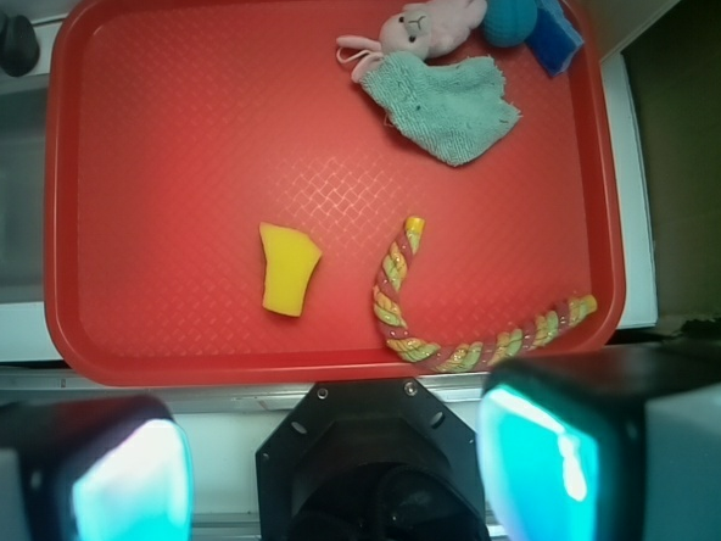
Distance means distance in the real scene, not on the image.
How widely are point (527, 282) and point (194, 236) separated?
24.3 centimetres

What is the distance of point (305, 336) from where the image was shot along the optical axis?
0.279m

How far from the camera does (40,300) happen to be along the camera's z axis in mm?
269

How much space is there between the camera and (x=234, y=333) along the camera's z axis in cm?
27.6

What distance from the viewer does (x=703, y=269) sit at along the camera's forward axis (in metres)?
0.273

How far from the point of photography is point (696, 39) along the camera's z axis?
254 mm

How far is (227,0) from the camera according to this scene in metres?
0.294

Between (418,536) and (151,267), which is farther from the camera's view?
(151,267)

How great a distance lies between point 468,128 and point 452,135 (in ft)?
0.040

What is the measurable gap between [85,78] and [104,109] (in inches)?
1.21

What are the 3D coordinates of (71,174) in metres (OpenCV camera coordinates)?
(-0.208, -0.070, 0.270)

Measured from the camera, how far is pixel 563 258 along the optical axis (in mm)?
300

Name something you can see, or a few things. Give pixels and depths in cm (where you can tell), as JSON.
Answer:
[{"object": "yellow sponge", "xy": [290, 268], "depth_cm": 27.4}, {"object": "red tray", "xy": [152, 163], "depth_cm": 28.0}, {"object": "multicoloured braided rope", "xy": [460, 358]}, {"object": "pale teal cloth toy", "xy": [451, 109], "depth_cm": 27.3}]

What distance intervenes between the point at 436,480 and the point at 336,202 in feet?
0.615

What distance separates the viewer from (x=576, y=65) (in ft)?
1.004

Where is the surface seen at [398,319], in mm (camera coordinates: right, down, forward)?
(26, 33, 270)

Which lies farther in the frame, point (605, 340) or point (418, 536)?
point (605, 340)
